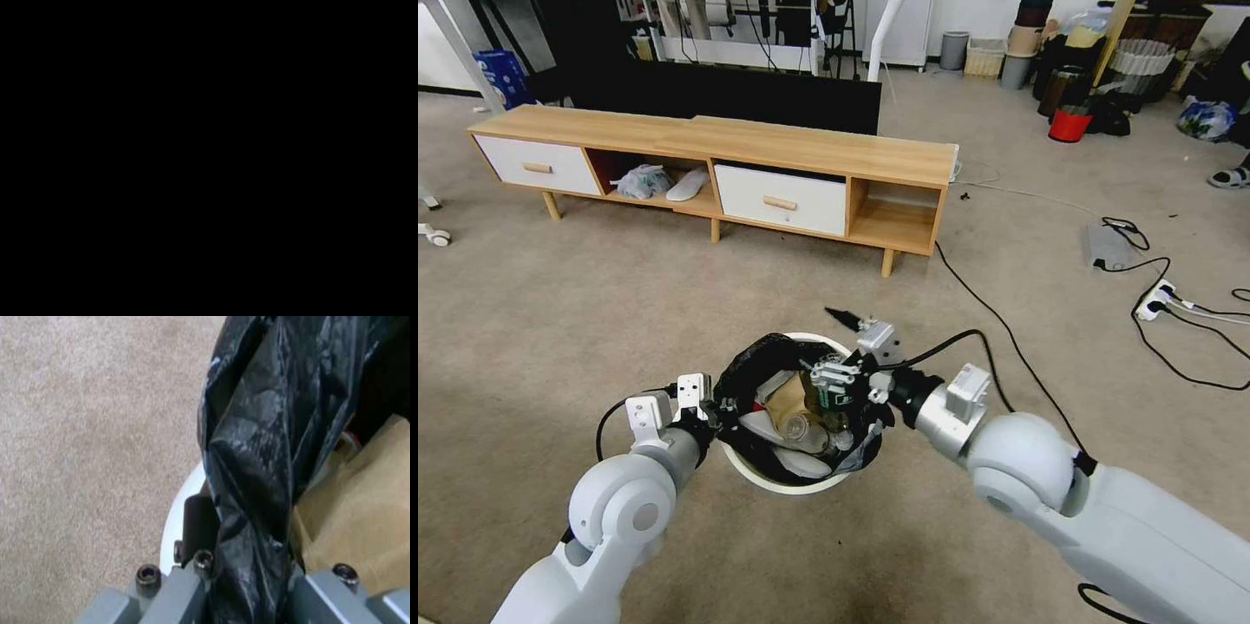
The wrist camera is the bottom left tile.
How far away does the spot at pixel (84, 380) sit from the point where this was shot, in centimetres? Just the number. 54.8
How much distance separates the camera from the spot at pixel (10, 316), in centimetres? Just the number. 56.1
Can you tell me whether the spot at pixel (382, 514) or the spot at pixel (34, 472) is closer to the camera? spot at pixel (382, 514)
